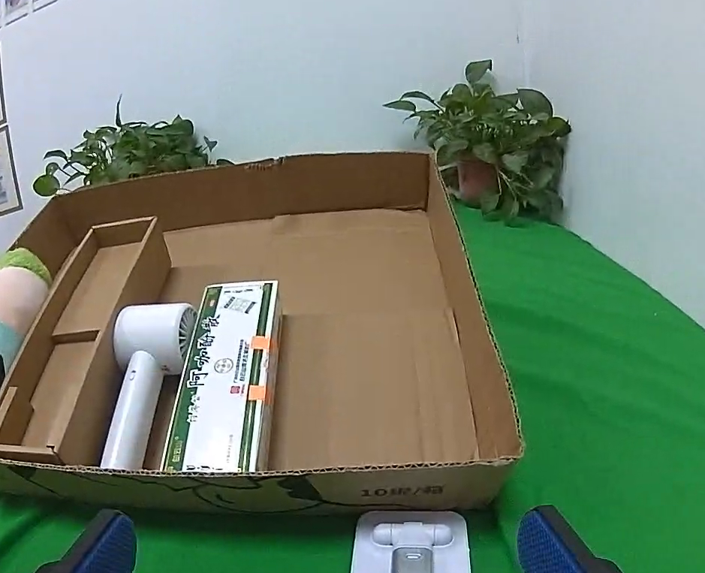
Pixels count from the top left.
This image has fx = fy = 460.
1. Find the distance between the spot at column 632, row 157 and the camera. (in cm) A rough figure will do.
Maybe 68 cm.
2. At which pixel can you see a white hair dryer, and how far away, in cm?
column 140, row 368, 31 cm
3. Can you tell how far the spot at column 337, row 453 is from the camera? (in cm) A rough figure will do.
That's 29 cm.
4. Any open cardboard box in view?
Yes.
